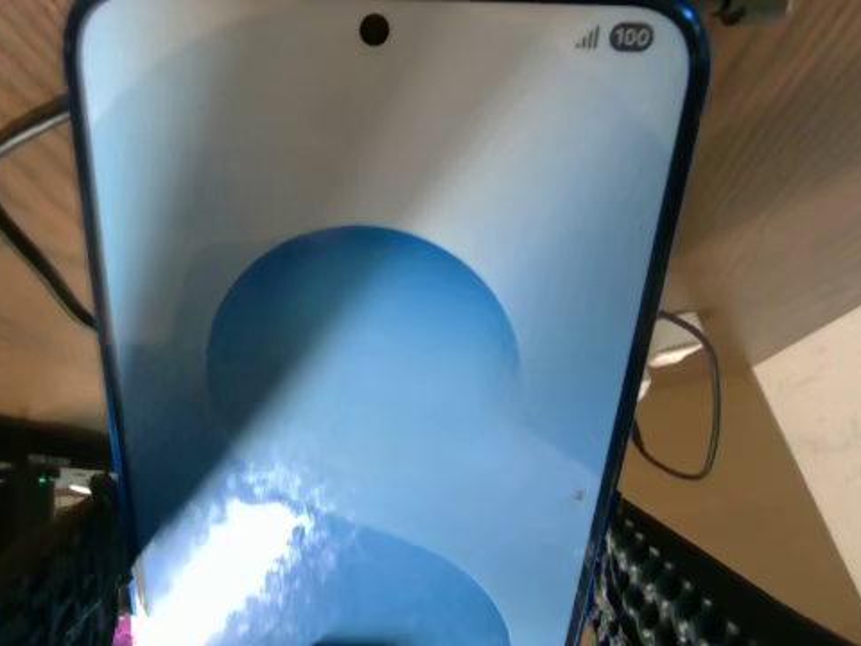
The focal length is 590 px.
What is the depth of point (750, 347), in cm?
69.6
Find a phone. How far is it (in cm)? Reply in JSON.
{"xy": [384, 171], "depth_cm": 6.7}
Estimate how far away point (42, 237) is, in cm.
21.4
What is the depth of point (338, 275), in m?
0.072
